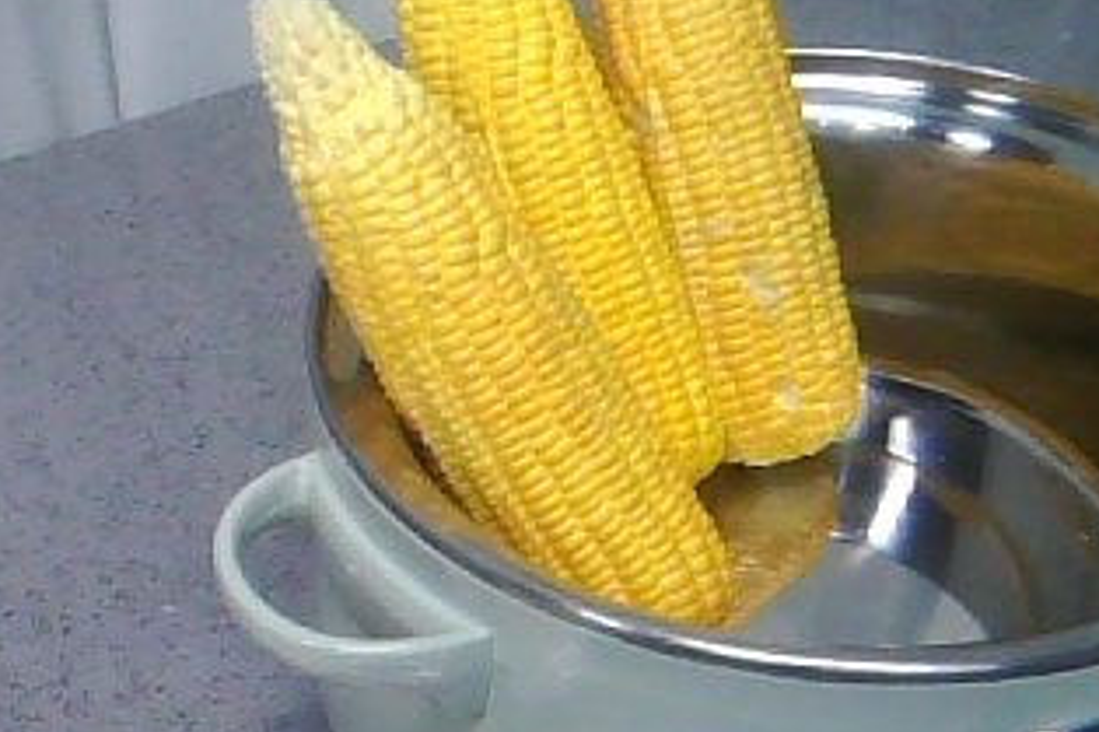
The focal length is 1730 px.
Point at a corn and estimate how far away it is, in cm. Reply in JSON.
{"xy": [491, 358], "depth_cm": 38.2}
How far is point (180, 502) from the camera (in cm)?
57.7
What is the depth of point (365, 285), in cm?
38.2
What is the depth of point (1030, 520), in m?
0.47
